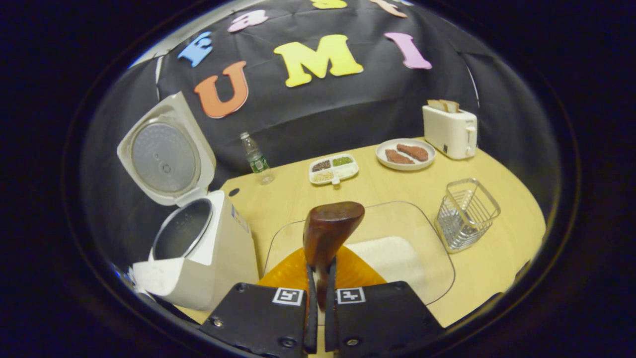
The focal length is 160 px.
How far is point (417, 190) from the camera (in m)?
0.337
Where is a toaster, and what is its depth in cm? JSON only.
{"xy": [449, 127], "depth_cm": 32.6}
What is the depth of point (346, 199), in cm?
39.8
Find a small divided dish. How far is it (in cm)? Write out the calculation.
Location: (332, 173)
Opposite edges: (308, 175), (357, 165)
Size in pixels = sqrt((357 - 308)**2 + (175 - 165)**2) = 50 px
Physical size ~ 16.5 cm
Depth = focal length * physical size / size in pixels = 160 * 16.5 / 50 = 52.8 cm
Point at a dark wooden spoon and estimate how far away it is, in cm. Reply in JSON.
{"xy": [334, 226], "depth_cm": 7.9}
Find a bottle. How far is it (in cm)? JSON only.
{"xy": [255, 157], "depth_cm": 52.5}
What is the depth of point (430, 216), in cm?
26.3
